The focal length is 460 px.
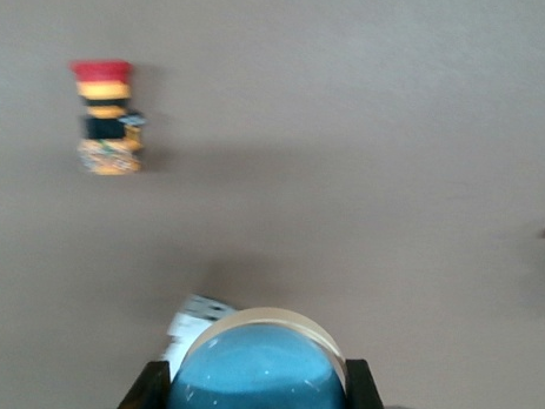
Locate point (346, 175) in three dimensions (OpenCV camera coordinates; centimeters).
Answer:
(5.4, -2.1, 33.4)

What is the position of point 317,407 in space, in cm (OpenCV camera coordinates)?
(1.3, 6.0, 13.2)

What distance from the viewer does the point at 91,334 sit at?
0.383 metres

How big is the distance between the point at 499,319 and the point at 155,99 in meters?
0.310

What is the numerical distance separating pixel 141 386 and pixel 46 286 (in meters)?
0.282

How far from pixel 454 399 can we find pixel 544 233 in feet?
0.500

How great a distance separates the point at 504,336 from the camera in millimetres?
350

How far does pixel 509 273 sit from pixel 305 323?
24.7 cm

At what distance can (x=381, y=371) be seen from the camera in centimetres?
36.6

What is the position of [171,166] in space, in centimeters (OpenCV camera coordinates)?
(-7.6, -2.9, 34.4)

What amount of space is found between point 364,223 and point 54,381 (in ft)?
0.982

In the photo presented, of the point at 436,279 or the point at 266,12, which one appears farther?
the point at 436,279

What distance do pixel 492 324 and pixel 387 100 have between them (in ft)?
0.635

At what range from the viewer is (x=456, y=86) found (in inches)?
12.33

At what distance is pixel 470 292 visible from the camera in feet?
1.131

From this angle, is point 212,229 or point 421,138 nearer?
point 421,138

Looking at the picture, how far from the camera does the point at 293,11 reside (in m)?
0.312

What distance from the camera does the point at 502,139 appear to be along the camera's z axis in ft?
1.044

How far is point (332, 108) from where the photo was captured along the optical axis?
324 millimetres

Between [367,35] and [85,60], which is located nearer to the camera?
[367,35]

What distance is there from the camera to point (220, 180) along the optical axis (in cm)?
34.3
